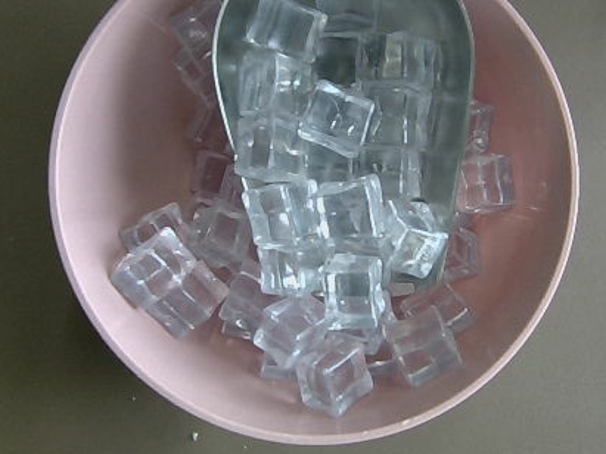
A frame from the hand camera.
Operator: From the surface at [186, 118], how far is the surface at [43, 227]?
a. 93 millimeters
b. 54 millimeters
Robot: a.
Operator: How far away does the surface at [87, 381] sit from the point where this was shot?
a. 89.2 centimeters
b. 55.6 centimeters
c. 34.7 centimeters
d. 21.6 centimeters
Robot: c.
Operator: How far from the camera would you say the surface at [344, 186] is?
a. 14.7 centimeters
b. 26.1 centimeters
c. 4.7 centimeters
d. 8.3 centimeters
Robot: b.
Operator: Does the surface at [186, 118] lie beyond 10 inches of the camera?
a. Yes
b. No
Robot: a.
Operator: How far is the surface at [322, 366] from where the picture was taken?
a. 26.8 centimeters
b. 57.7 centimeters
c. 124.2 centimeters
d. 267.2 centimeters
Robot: a.
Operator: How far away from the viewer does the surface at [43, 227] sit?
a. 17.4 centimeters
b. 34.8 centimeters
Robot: b.
